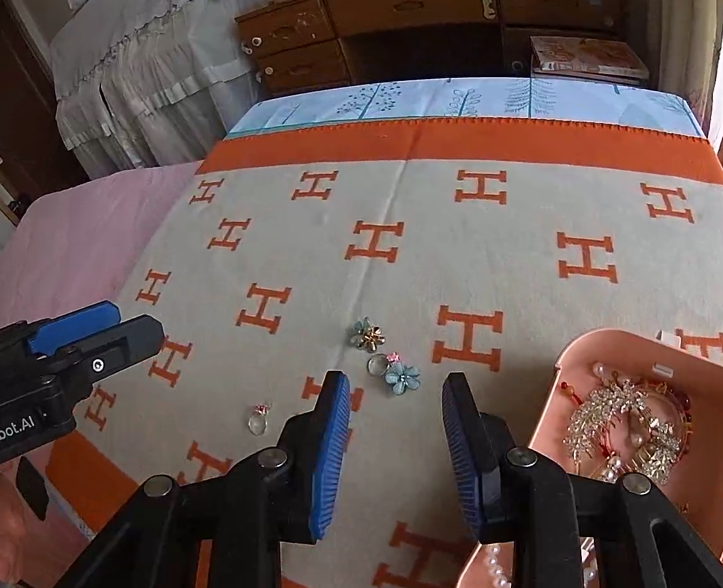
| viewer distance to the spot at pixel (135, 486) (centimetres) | 27 |
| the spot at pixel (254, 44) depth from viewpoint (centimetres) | 109 |
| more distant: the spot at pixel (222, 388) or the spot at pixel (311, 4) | spot at pixel (311, 4) |
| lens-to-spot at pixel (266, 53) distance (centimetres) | 112 |
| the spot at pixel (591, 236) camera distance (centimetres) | 26 |
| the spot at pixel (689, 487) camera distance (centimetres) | 14 |
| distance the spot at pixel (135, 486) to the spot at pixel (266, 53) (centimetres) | 132 |
